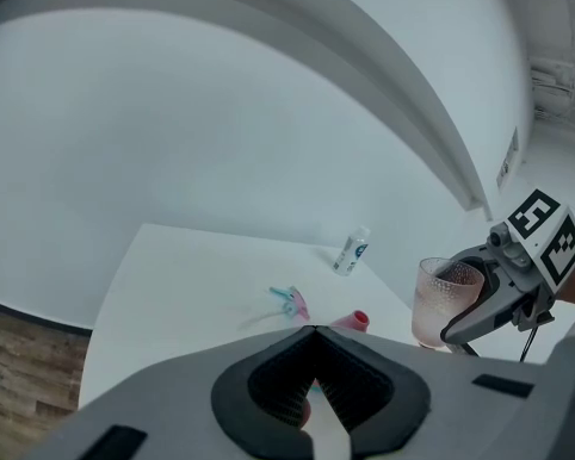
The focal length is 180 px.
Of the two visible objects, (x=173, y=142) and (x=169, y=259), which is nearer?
(x=169, y=259)

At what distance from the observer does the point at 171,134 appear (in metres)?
0.434

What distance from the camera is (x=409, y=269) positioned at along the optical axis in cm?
124.8

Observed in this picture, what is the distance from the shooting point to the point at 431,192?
0.885 meters

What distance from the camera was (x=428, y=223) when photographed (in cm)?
103.0

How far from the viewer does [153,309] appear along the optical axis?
272 millimetres

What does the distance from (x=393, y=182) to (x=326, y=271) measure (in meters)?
0.547

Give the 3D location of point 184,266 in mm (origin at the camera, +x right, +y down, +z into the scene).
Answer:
(-239, 81, 393)

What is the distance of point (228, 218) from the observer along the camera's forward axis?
0.603 meters

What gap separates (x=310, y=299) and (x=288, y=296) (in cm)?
7.1

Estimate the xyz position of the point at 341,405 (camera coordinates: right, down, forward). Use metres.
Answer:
(0.025, 0.091, 0.067)

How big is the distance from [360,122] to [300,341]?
715 millimetres

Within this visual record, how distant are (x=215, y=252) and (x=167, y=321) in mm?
235

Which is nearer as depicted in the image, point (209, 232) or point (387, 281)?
point (209, 232)

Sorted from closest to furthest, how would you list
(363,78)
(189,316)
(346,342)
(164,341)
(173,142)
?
(346,342)
(164,341)
(189,316)
(173,142)
(363,78)

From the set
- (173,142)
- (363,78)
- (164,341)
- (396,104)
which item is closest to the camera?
(164,341)

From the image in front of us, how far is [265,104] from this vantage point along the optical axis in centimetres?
47.1

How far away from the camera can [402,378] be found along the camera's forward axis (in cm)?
4.1

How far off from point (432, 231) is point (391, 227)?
1.781ft

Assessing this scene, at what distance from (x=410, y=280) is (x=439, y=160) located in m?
1.090

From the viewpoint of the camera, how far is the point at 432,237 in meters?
1.149

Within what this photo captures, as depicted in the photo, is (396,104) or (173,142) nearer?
(173,142)

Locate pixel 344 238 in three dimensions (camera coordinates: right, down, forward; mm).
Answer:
(266, 41, 821)
